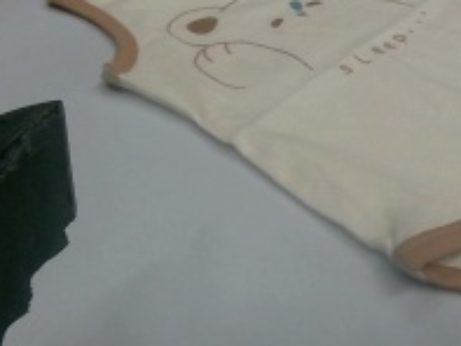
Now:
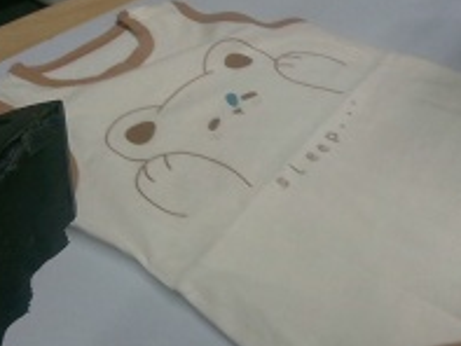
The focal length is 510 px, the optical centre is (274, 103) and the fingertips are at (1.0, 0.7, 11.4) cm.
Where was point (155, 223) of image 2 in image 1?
[212, 91]
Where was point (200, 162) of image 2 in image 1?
[260, 50]
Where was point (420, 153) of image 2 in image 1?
out of view
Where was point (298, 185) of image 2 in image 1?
[362, 72]
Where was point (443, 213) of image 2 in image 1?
out of view
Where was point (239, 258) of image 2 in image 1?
[297, 123]
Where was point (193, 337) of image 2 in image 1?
[243, 183]
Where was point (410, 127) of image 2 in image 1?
out of view
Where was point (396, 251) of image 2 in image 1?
out of view
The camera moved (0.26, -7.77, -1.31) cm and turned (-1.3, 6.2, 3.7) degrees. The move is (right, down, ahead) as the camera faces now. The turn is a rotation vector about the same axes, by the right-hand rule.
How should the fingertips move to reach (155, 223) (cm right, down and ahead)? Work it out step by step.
Match in image 1: (212, 91)
Lens distortion: small
Without the rotation = (212, 91) rotated by (1.3, -6.2, -3.7) degrees = (154, 85)
Shift in y = 85 - 223 = -138 px
Pixels from centre = 85 - 103 = -18 px
Depth = (focal length * move down - pixels from centre * move ahead) / shift = (510 * (-7.77) - (-18) * (-1.31)) / (-138) = (-3962.7 - 23.58) / (-138) = -3986.28 / (-138) = 28.9 cm
Right of the camera = (x - centre x) * depth / focal length = (155 - 274) * 28.9 / 510 = -6.7 cm
Down from the camera = (y - centre y) * depth / focal length = (223 - 103) * 28.9 / 510 = 6.8 cm
From the fingertips = (right, down, depth) - fingertips = (-6.7, 6.8, 28.9) - (1.0, 0.7, 11.4) = (-7.7, 6.1, 17.5) cm
Would the fingertips close on that exact spot? no
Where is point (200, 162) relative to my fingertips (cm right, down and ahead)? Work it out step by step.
Match in image 1: (260, 50)
Lens distortion: small
Without the rotation = (260, 50) rotated by (1.3, -6.2, -3.7) degrees = (200, 41)
Shift in y = 41 - 162 = -121 px
Pixels from centre = 41 - 103 = -62 px
Depth = (focal length * move down - pixels from centre * move ahead) / shift = (510 * (-7.77) - (-62) * (-1.31)) / (-121) = (-3962.7 - 81.22) / (-121) = -4043.92 / (-121) = 33.4 cm
Right of the camera = (x - centre x) * depth / focal length = (200 - 274) * 33.4 / 510 = -4.8 cm
Down from the camera = (y - centre y) * depth / focal length = (162 - 103) * 33.4 / 510 = 3.9 cm
From the fingertips = (right, down, depth) - fingertips = (-4.8, 3.9, 33.4) - (1.0, 0.7, 11.4) = (-5.8, 3.2, 22.0) cm
Would the fingertips close on that exact spot? no
